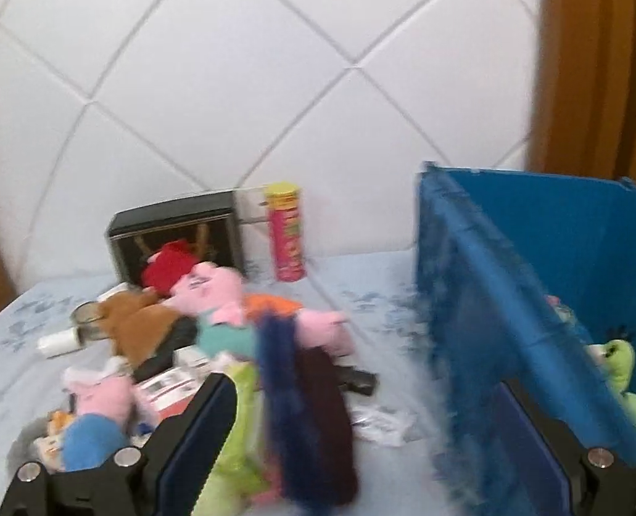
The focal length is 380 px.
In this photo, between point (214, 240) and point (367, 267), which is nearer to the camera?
point (214, 240)

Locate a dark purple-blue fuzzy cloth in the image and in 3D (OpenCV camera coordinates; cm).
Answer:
(306, 404), at (-1.6, 17.7, 43.7)

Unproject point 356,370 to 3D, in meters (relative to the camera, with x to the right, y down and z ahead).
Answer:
(0.057, 0.168, 0.550)

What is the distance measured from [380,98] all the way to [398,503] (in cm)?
74.3

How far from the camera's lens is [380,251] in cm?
94.2

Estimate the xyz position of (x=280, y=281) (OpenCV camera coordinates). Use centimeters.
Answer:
(-8.2, 5.0, 81.8)

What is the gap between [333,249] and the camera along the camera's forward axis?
0.93 metres

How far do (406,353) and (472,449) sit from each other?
0.28 metres

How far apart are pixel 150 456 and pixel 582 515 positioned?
9.6 cm

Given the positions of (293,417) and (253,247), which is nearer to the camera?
(293,417)

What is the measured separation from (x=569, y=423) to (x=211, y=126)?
2.618ft

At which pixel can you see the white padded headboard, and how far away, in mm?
(239, 46), 683 mm

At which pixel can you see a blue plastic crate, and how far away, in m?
(485, 305), 0.289 m

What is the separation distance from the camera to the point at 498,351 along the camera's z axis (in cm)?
26.4

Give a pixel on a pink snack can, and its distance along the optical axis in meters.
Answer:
(285, 231), 0.756 meters

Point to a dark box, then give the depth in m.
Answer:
(176, 231), 0.712 m

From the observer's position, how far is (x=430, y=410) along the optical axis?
1.638 ft

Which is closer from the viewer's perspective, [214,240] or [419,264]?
[419,264]

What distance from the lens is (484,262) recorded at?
0.31m

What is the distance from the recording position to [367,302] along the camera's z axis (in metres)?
0.74

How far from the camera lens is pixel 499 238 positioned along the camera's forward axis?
0.31 m

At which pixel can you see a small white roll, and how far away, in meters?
(60, 342), 0.609 meters

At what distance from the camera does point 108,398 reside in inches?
17.41
